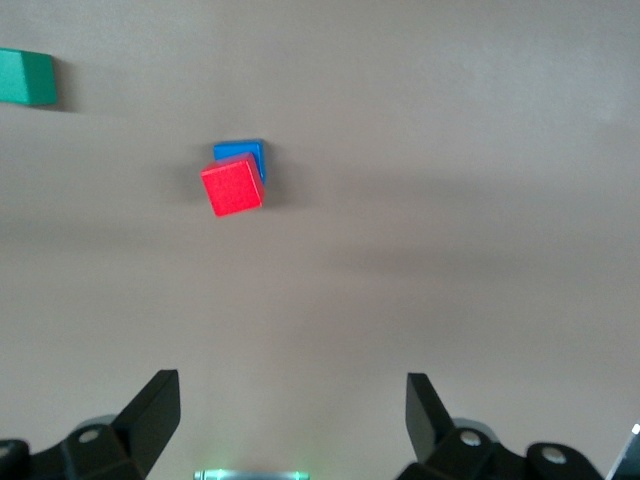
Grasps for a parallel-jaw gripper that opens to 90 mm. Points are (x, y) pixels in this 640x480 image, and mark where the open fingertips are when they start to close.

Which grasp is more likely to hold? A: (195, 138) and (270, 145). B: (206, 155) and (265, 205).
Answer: B

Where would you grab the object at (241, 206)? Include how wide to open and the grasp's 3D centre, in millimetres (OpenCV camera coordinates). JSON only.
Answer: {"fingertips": [[199, 180], [271, 176]], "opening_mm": 76, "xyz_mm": [-92, -66, 409]}

